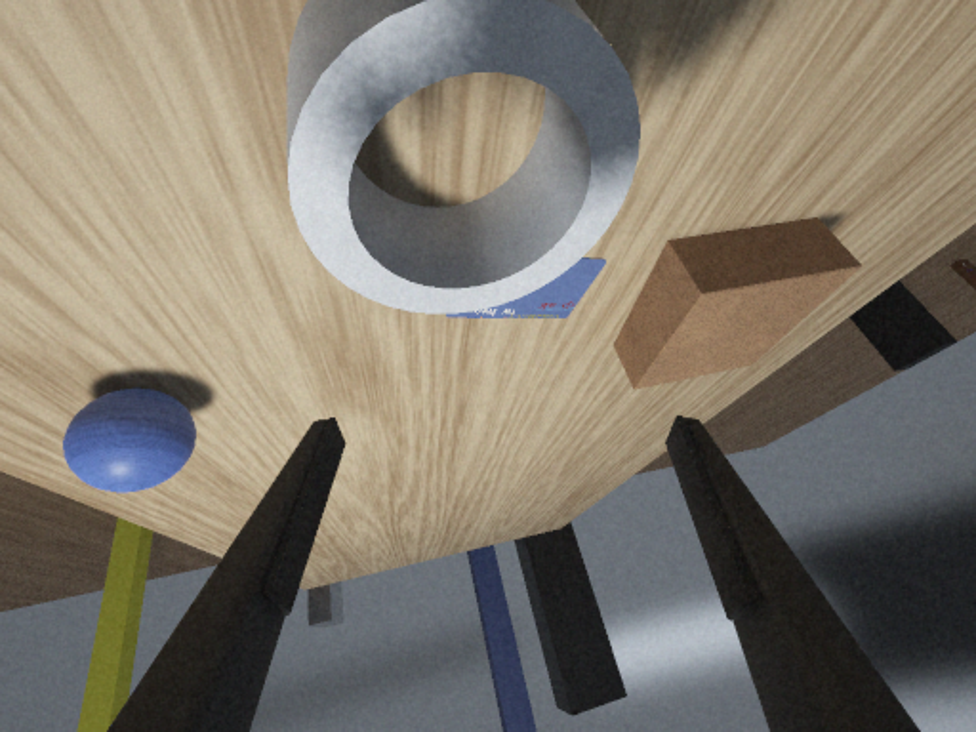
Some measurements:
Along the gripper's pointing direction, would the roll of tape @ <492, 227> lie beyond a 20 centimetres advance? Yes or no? No.
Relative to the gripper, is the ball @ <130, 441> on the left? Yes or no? Yes.
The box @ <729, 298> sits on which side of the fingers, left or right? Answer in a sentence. I'd say right.
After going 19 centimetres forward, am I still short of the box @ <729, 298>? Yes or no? No.
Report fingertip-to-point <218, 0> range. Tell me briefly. Close to 14 centimetres.
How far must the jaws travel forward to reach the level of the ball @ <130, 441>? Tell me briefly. 7 centimetres.
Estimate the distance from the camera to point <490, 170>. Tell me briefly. Depth: 18 centimetres.
